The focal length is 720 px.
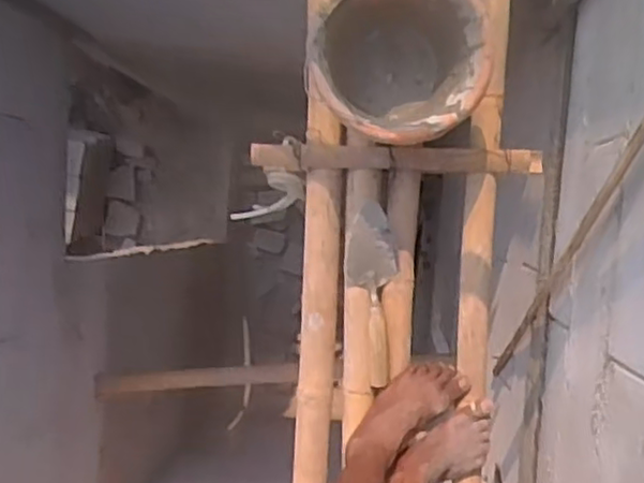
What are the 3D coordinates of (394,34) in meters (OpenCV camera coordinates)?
(0.114, -0.315, 1.107)

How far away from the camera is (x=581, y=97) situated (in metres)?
1.145

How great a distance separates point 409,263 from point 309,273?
0.542 ft

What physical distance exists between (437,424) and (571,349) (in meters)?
0.248

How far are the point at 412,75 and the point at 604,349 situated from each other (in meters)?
0.506

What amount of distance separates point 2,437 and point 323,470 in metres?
1.200

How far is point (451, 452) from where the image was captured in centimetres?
113.0

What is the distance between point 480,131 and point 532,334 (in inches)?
17.73

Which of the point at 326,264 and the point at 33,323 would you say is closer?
the point at 326,264

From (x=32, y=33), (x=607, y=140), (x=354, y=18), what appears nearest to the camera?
(x=607, y=140)

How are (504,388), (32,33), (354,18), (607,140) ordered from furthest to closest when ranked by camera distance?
(32,33)
(504,388)
(354,18)
(607,140)

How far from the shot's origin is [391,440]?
107.4 centimetres

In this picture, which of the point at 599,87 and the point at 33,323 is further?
the point at 33,323

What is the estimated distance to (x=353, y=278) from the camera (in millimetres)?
1152

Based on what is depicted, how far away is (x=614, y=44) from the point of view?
1.003 meters

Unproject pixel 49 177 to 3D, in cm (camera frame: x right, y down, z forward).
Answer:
(-75.0, -17.5, 213.1)

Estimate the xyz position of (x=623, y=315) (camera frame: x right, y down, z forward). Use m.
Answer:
(0.379, 0.092, 0.863)

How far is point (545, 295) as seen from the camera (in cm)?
130.9

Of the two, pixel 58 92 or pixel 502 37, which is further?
pixel 58 92

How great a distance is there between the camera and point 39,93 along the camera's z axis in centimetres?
203.2

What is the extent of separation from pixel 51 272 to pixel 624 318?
1.797 m

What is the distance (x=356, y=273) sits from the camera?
115.0cm

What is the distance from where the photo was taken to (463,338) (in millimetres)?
1164
